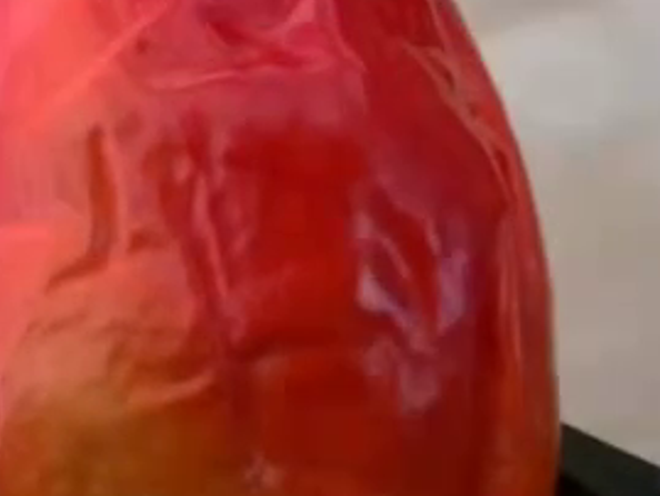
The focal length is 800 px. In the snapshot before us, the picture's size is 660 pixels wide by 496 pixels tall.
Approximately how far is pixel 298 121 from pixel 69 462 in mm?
35

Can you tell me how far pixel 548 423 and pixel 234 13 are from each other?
0.151 feet

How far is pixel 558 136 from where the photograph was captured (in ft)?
0.63

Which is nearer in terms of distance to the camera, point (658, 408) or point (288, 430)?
point (288, 430)

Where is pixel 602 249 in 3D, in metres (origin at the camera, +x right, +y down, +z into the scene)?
(0.057, 0.000, 0.186)

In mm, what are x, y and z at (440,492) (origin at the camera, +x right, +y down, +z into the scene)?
(9, 20, 68)

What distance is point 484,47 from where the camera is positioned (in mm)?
201

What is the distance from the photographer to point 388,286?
0.07m

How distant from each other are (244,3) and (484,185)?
1.05 inches

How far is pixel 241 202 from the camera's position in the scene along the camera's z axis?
0.218ft

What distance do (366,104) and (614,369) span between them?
0.13 metres

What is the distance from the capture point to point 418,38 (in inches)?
2.98

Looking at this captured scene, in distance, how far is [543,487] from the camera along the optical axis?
7.4cm

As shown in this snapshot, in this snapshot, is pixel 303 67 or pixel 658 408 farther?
pixel 658 408

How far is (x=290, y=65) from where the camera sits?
70 mm

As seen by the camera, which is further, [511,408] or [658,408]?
[658,408]

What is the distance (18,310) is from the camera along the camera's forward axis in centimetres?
6.7

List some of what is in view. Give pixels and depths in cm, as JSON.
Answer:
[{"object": "red-orange fruit", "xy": [263, 293], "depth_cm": 6.5}]
